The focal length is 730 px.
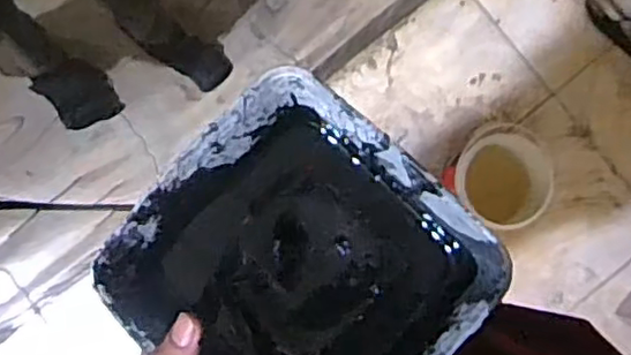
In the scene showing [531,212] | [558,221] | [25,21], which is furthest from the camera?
[558,221]

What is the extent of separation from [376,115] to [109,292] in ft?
4.250

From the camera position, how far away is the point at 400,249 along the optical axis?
412mm

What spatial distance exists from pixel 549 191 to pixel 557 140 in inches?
8.61

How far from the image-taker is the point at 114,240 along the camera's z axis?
1.206ft

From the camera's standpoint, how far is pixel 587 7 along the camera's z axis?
5.408ft

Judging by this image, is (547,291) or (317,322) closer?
(317,322)

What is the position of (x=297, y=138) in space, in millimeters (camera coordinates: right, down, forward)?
(-11, -22, 423)

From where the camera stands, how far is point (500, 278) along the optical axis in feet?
1.136

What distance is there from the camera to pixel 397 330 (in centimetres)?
40.7

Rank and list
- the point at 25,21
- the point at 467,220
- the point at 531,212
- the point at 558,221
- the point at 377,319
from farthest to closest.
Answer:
the point at 558,221, the point at 531,212, the point at 25,21, the point at 377,319, the point at 467,220

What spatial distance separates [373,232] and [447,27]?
131.7 cm

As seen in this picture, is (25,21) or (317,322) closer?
(317,322)

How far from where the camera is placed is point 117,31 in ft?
4.400

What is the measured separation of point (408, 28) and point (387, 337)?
1.318 metres

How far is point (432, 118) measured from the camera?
5.298ft

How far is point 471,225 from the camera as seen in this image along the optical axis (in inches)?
13.71

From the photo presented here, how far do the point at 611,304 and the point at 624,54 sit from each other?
54.7 centimetres

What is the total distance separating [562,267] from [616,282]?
14.3cm

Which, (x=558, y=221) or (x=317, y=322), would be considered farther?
(x=558, y=221)

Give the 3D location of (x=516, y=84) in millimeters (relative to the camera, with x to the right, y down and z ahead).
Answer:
(435, -200, 1626)

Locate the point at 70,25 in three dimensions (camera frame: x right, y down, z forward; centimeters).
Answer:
(-43.4, -26.8, 128.9)

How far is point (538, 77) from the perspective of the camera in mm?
1634
